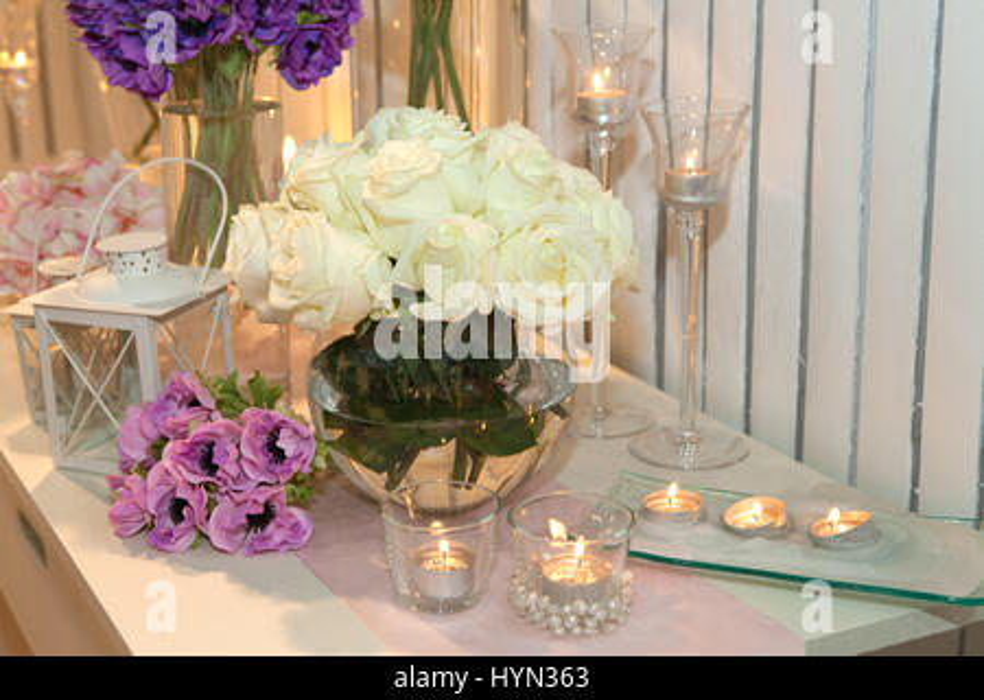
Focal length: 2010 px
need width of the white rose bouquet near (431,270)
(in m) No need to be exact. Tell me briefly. About 0.2 metres across.
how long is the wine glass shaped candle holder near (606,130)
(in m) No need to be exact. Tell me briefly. That's around 0.3 metres.
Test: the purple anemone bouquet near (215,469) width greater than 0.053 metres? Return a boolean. true
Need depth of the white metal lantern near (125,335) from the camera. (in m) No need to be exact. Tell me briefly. Roughly 1.4 metres.
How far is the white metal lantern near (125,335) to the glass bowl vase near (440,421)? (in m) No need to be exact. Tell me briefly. Somewhere around 0.3 metres.
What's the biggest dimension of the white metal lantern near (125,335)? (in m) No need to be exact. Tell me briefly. Roughly 0.2 metres at its longest.
